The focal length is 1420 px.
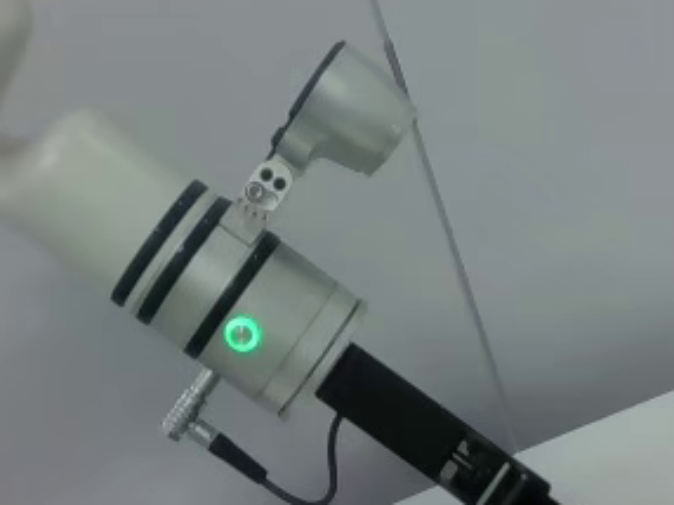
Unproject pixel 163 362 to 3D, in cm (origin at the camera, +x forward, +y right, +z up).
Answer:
(75.0, -9.1, -5.8)

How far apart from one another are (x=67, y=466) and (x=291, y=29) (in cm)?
25.7

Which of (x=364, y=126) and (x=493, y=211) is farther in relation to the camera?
(x=493, y=211)

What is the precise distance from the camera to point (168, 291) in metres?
0.50

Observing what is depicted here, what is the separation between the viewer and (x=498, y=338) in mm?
798

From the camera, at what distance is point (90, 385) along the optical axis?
745 millimetres

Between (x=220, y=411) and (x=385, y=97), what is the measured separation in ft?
1.01

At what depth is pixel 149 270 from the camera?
0.50 meters

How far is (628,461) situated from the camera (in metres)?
0.70

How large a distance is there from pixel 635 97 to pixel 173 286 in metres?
0.36

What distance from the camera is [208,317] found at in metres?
0.50

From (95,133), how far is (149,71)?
0.21 metres

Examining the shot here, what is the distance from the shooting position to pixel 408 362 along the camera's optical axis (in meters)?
0.79

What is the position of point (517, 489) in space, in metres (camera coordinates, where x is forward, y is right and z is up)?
(0.535, 0.068, -0.089)

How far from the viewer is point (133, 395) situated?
2.463 ft

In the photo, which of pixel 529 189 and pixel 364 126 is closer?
pixel 364 126

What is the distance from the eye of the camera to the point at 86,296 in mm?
733

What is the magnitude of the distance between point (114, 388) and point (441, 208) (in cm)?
20.0

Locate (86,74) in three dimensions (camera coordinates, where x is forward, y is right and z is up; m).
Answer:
(0.716, -0.126, 0.089)

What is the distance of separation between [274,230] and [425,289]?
0.298ft

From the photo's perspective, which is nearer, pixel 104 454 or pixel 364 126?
pixel 364 126
